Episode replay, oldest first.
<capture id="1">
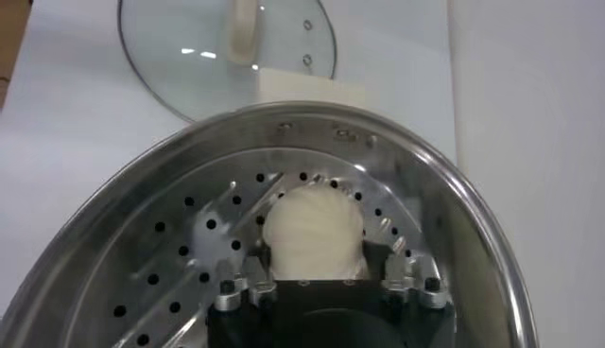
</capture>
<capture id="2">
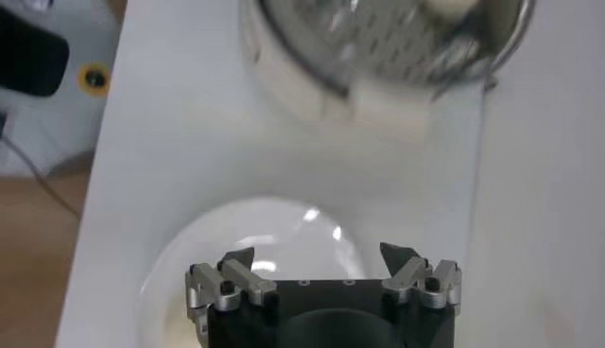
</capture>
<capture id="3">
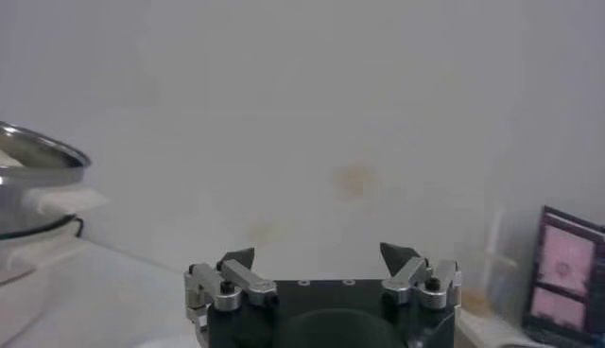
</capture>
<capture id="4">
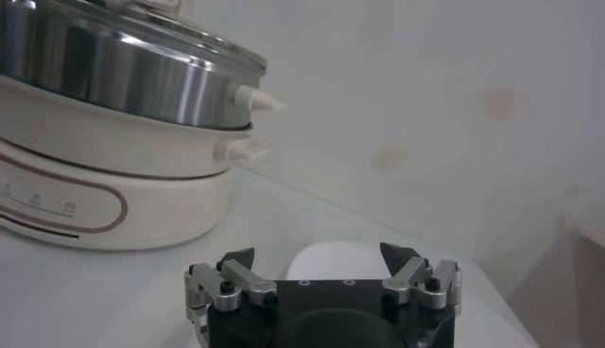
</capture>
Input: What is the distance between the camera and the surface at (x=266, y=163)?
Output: 0.715 m
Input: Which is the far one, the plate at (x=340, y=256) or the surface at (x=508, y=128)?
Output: the surface at (x=508, y=128)
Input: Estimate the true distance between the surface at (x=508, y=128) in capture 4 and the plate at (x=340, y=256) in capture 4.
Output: 0.440 m
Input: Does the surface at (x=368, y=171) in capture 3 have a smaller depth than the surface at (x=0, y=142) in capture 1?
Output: no
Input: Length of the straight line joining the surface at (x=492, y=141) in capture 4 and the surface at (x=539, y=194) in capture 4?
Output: 0.148 m
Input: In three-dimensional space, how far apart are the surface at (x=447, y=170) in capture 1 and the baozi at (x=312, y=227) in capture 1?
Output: 0.103 m
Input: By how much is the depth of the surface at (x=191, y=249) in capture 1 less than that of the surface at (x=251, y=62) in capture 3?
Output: 0.442 m
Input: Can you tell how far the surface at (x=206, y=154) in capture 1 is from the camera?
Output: 0.203 m
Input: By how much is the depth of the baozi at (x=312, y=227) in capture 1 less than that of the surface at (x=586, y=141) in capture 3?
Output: 0.452 m
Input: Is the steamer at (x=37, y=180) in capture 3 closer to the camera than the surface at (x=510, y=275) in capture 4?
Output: yes
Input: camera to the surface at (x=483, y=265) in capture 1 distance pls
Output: 0.217 m
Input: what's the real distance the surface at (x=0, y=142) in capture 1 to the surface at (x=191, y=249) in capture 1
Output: 0.264 m
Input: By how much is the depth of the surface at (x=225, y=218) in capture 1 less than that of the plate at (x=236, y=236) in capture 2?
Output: 0.194 m
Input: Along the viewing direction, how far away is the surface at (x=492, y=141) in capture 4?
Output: 0.619 m
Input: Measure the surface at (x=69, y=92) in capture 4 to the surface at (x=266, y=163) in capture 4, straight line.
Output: 0.478 m
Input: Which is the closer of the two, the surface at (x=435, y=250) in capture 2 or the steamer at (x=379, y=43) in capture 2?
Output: the steamer at (x=379, y=43) in capture 2
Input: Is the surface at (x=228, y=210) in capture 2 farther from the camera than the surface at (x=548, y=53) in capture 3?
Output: no
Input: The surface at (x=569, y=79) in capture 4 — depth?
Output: 0.572 m
